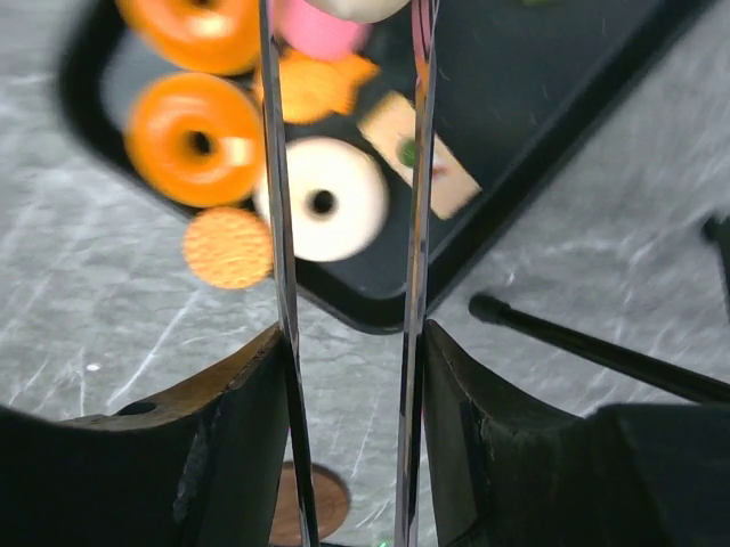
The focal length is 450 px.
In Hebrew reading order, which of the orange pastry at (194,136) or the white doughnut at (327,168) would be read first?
The white doughnut
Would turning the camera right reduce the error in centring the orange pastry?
No
